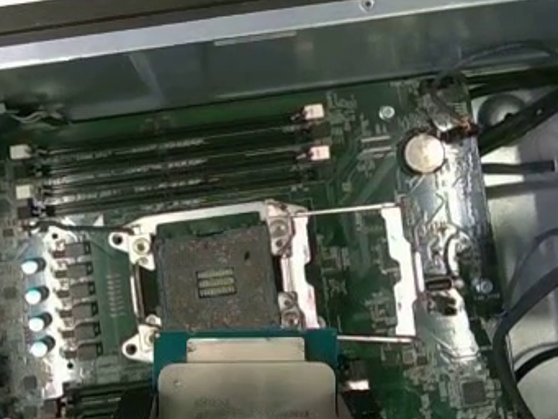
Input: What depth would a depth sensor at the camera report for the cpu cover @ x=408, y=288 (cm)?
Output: About 34.0 cm.
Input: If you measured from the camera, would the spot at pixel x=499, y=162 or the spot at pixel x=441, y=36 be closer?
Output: The spot at pixel x=441, y=36.
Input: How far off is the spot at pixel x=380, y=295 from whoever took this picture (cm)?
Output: About 33.9 cm.
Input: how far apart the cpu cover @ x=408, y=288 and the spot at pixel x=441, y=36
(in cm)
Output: About 13.8 cm.
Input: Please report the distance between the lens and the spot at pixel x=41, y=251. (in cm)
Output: About 32.3 cm.
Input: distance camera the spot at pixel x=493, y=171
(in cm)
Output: About 36.0 cm.
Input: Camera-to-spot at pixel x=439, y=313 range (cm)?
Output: About 34.2 cm.
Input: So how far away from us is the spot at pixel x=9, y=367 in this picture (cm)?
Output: About 32.1 cm.
